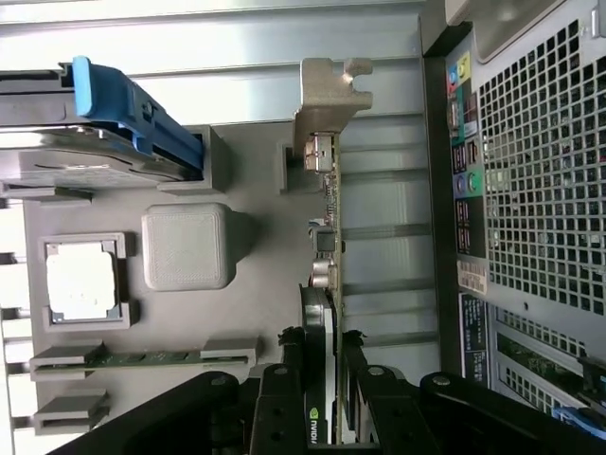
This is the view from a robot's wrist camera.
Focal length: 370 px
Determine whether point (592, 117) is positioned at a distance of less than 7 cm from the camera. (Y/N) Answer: N
